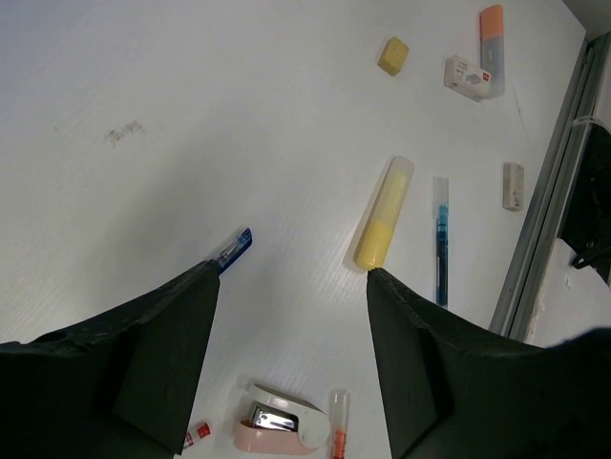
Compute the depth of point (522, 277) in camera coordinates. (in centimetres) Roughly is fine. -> ~43 centimetres.
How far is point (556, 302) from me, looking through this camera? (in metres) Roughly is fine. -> ~0.44 metres.
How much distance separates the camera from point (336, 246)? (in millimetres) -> ~330 millimetres.
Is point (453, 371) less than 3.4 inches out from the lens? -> Yes.
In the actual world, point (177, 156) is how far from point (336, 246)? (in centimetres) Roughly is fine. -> ~15 centimetres.
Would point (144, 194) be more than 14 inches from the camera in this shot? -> No.
